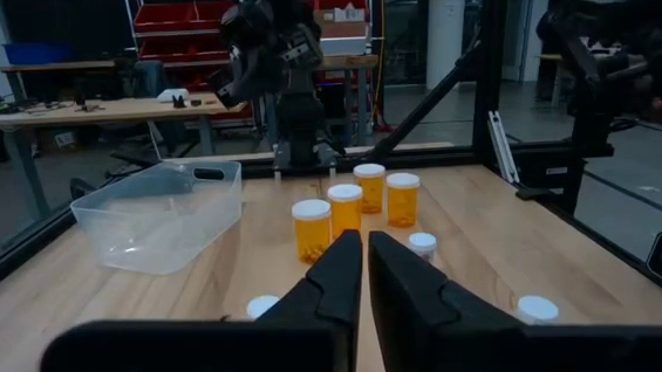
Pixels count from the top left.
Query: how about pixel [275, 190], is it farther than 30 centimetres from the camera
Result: yes
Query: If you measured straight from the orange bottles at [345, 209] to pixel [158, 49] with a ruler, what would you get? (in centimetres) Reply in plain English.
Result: Looks like 515.6 centimetres.
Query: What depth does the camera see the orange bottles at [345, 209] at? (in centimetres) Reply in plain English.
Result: 48.0 centimetres, roughly.
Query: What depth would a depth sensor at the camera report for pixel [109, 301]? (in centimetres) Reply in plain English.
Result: It's 39.9 centimetres away.
